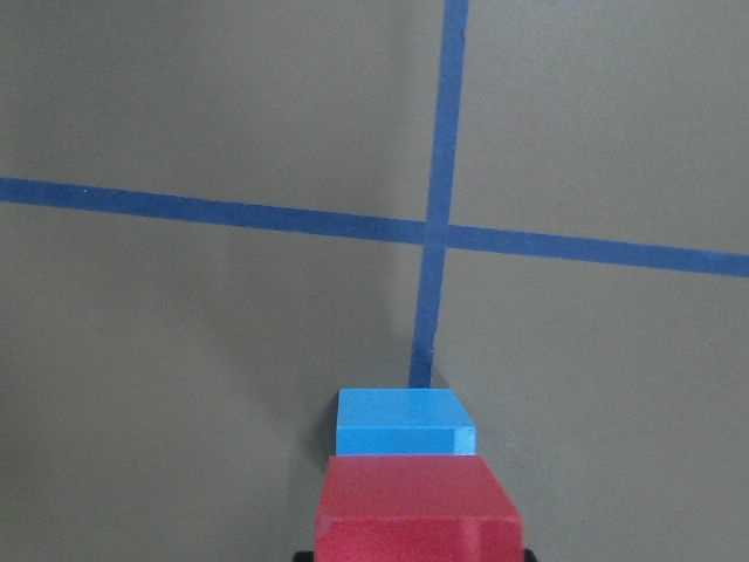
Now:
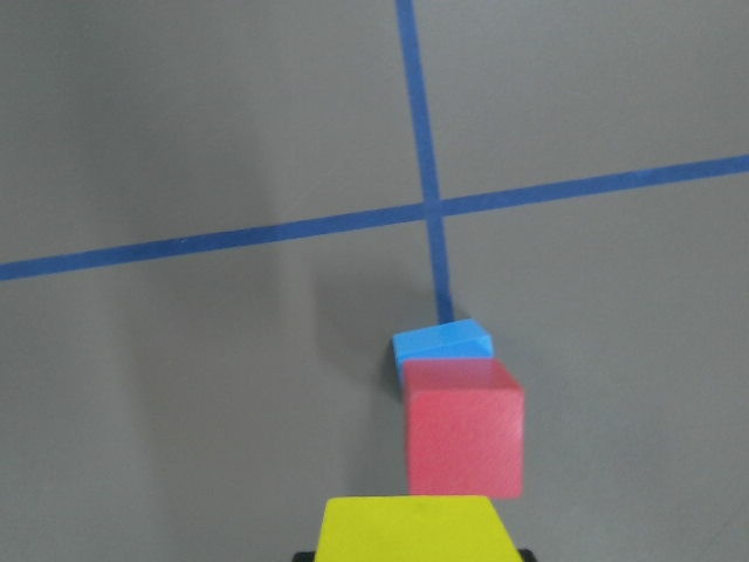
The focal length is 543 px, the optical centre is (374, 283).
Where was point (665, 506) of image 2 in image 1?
out of view
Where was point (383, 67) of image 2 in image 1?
[416, 28]
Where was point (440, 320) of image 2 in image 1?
[411, 382]
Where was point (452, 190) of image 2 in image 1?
[466, 215]
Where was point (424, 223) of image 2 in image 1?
[420, 249]
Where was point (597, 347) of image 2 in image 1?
[603, 464]
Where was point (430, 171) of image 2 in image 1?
[444, 182]
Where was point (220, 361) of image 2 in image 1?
[97, 368]
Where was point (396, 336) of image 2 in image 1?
[345, 392]
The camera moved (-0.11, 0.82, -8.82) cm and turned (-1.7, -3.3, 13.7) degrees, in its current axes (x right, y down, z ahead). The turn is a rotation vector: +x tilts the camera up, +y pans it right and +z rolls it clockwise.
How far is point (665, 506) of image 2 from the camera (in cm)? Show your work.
In image 1: out of view, so can't triangulate
Estimated depth ≈ 34.8 cm
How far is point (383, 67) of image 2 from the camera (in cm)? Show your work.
In image 1: (416, 28)
Lens distortion: small
With the camera's turn undone = (416, 28) rotated by (1.7, 3.3, -13.7) degrees = (383, 1)
Parallax in y = 1 - 67 = -66 px
Pixels from centre = 1 - 283 = -282 px
Depth = (focal length * move down - pixels from centre * move ahead) / parallax = (543 * 0.82 - (-282) * (-8.82)) / (-66) = (445.26 - 2487.24) / (-66) = -2041.98 / (-66) = 30.9 cm
